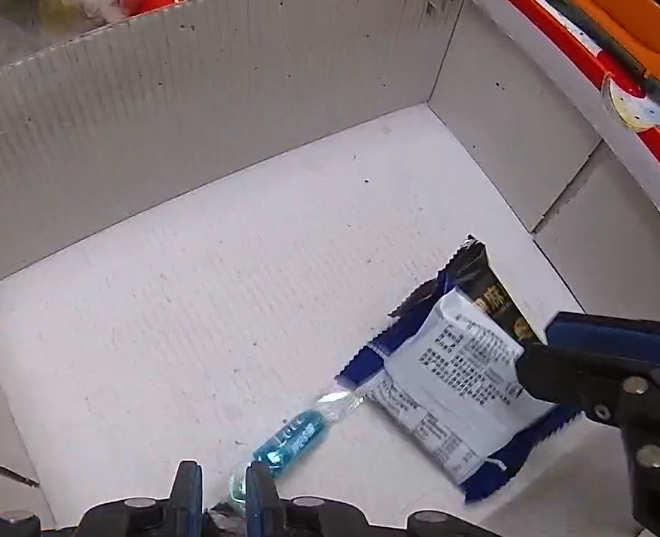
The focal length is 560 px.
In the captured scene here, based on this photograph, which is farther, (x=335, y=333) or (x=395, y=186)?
(x=395, y=186)

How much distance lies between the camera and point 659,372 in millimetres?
134

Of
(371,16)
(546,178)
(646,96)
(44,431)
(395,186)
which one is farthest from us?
(646,96)

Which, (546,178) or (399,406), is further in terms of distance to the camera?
(546,178)

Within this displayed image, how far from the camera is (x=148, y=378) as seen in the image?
0.227m

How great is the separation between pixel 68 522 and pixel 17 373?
0.070m

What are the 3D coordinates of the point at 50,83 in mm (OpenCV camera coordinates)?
(-96, -69, 176)

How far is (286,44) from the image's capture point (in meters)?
0.230

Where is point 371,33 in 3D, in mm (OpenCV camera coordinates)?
(23, -112, 253)

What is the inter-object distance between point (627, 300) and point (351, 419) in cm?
14.5

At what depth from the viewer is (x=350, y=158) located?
0.976ft

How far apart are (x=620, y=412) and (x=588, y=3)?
0.386 metres

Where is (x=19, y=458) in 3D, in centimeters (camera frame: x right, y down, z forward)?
(-12.0, 7.3, 18.7)

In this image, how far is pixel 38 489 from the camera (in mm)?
191

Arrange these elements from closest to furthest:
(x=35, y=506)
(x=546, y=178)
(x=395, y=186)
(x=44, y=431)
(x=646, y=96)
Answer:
(x=35, y=506)
(x=44, y=431)
(x=546, y=178)
(x=395, y=186)
(x=646, y=96)

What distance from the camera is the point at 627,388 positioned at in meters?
0.133

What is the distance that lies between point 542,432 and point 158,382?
160 millimetres

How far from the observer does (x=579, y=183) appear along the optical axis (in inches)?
9.77

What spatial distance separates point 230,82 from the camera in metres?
0.230

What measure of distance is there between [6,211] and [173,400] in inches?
4.22

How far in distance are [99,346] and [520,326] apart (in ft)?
0.598

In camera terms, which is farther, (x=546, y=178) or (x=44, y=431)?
(x=546, y=178)

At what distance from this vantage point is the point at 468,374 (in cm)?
21.3
